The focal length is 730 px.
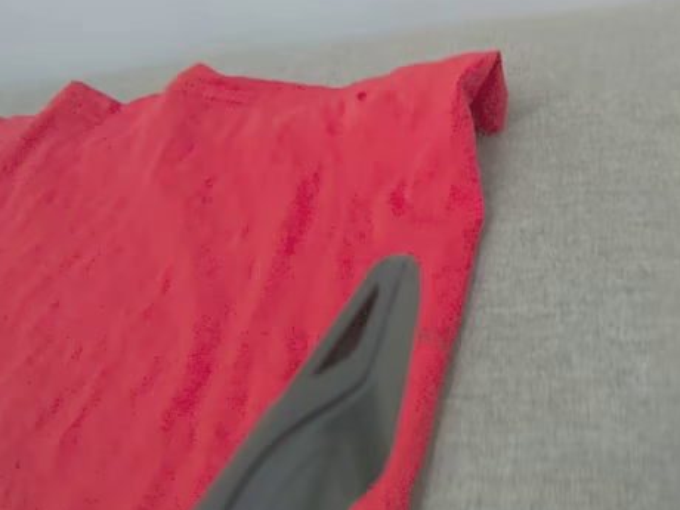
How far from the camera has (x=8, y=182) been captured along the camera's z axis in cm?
40.1

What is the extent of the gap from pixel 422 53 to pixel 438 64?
8.3cm

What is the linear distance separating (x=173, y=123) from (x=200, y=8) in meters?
0.287

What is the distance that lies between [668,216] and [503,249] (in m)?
0.059

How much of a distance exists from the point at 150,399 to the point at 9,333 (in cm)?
8.5

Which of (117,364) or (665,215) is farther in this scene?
(117,364)

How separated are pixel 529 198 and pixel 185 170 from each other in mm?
160

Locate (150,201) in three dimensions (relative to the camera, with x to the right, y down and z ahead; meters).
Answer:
(-0.078, -0.023, 0.342)

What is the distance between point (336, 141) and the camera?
316 mm

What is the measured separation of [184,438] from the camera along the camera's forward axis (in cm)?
24.8

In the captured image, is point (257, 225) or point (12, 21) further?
point (12, 21)

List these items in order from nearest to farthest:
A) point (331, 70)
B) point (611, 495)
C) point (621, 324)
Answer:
point (611, 495), point (621, 324), point (331, 70)

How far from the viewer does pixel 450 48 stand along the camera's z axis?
1.214 ft

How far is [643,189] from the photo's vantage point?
241 millimetres

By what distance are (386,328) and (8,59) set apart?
0.715 m

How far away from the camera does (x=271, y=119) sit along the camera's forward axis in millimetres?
351

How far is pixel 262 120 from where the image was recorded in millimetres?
352

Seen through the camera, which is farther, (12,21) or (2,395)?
(12,21)

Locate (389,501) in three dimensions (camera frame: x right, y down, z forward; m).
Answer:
(0.013, 0.064, 0.193)

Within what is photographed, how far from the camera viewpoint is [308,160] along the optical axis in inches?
12.46

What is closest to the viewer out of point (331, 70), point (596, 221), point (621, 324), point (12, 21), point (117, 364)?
point (621, 324)

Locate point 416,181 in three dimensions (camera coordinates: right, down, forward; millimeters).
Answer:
(28, -28, 277)

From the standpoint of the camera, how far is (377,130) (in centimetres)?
30.6
